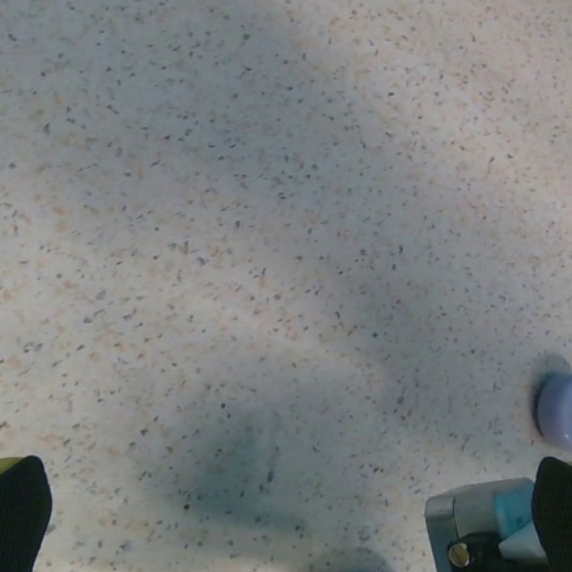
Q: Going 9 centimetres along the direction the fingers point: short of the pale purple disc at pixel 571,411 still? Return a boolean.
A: True
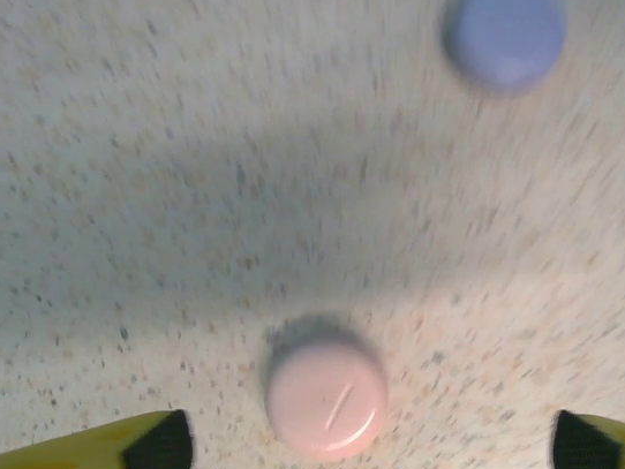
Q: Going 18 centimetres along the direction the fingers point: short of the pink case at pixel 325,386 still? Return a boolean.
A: False
